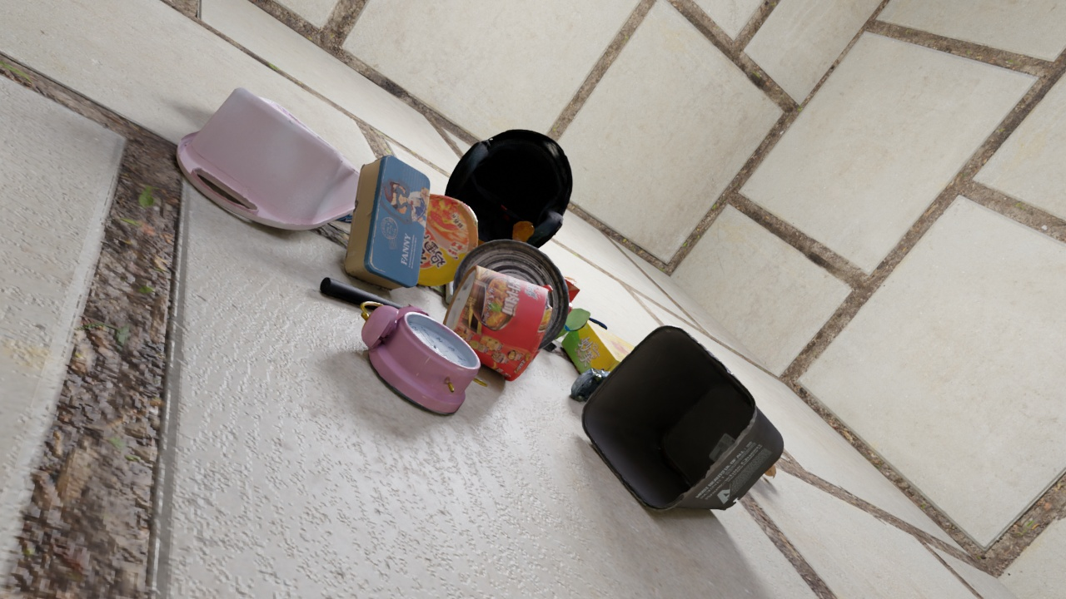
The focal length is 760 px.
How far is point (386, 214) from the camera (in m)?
0.983
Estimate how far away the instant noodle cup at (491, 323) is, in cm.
100.6
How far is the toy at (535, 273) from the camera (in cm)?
134.1
